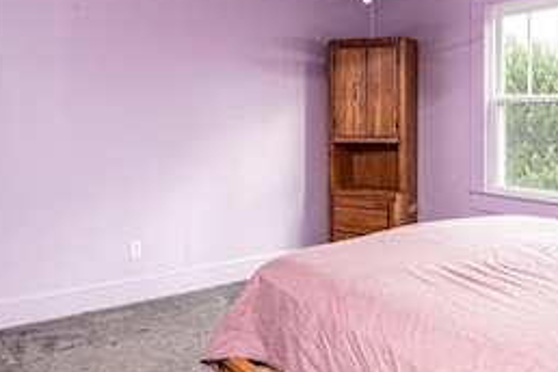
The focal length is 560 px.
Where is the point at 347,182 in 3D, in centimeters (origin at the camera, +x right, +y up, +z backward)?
(65, 6, -517)

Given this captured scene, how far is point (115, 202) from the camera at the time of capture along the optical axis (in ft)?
13.8

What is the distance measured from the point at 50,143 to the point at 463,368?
3347mm

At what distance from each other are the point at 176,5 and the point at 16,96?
1.30 meters

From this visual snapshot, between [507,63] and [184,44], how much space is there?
2515 mm

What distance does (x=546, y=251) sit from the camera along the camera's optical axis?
7.05 ft

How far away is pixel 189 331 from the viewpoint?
376 cm

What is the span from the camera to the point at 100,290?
13.7 feet

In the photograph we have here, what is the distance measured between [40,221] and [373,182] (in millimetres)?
2696

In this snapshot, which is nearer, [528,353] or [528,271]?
[528,353]

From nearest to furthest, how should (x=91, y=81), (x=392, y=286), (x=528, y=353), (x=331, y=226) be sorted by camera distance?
(x=528, y=353) → (x=392, y=286) → (x=91, y=81) → (x=331, y=226)

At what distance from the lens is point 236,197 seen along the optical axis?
4761mm

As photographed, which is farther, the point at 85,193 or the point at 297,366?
the point at 85,193

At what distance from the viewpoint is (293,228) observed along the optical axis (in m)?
5.12

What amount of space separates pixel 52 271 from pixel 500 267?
3075 mm

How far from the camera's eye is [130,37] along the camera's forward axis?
4.14 metres

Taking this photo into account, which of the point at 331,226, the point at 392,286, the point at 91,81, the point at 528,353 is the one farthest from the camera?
the point at 331,226

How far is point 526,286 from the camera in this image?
1772 millimetres

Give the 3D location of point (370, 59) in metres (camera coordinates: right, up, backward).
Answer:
(0.79, 1.08, -4.59)

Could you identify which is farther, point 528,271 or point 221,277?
point 221,277

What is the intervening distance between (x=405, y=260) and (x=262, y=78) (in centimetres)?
301

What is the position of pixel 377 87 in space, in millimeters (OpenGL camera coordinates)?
(842, 839, -4594)

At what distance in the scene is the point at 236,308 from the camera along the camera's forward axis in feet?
7.17
